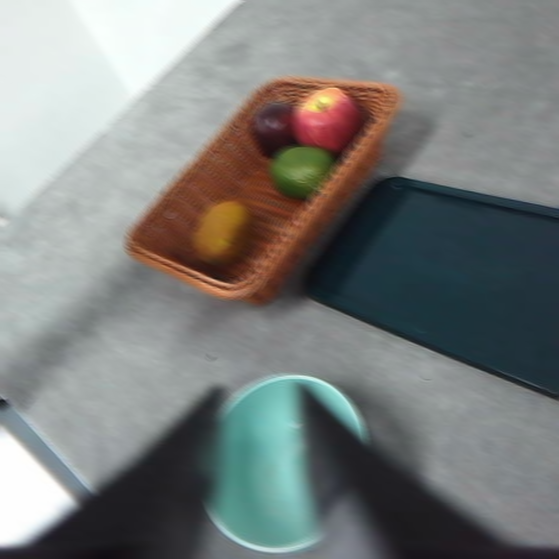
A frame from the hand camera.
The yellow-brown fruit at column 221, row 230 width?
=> approximately 57 millimetres
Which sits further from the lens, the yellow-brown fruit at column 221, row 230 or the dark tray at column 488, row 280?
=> the yellow-brown fruit
